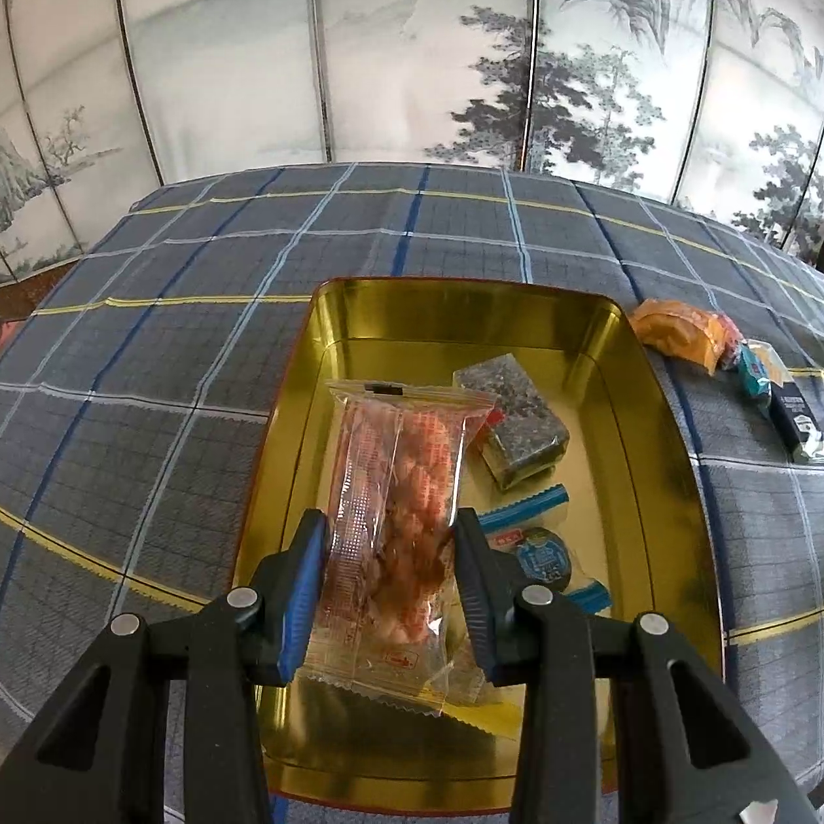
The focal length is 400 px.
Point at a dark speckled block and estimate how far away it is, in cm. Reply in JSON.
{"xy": [514, 425], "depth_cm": 17.9}
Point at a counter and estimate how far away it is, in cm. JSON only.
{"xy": [131, 399], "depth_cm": 23.4}
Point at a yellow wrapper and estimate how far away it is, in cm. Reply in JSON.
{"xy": [491, 710], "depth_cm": 11.8}
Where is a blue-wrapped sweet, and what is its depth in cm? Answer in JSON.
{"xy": [543, 553], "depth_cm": 14.8}
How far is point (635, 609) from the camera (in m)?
0.15
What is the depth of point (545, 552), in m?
0.15
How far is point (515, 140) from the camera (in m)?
0.76
